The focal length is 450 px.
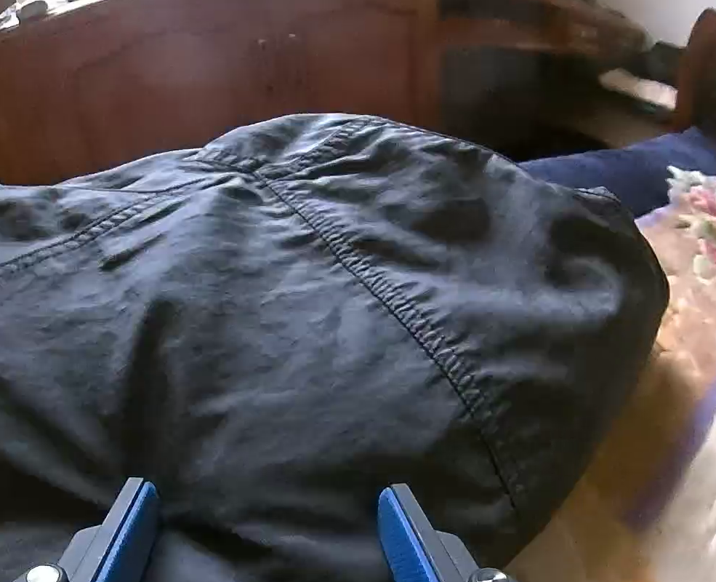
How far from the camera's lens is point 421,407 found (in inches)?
4.63

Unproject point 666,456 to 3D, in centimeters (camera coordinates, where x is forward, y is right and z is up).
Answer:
(17.1, 14.6, -6.4)

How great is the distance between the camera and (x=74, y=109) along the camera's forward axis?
0.597m

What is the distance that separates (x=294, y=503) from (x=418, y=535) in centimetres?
3.2

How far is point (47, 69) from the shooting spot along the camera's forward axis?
1.760 feet

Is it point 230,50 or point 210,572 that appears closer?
point 210,572

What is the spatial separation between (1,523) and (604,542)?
0.199 meters

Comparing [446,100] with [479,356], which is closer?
[479,356]

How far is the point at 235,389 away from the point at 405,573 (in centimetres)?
6.2

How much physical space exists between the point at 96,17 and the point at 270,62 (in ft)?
1.030

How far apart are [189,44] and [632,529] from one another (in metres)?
0.804

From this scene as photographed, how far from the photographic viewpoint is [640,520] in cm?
14.7

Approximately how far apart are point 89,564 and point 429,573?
6.3 centimetres

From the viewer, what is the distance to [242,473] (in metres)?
0.103

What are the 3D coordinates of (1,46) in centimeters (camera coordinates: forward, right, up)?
(47.0, -47.8, 40.0)

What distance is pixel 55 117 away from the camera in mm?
583

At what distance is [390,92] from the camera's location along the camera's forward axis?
0.944 m

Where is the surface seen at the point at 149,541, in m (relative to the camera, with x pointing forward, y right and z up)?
(0.087, -0.046, -0.056)

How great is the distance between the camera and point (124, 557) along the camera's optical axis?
0.073 m

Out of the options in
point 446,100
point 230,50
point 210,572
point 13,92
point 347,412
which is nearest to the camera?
point 210,572

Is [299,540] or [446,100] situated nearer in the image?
[299,540]

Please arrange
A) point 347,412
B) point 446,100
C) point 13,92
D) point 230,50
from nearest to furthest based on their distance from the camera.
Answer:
point 347,412, point 13,92, point 230,50, point 446,100

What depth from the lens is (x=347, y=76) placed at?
2.832ft
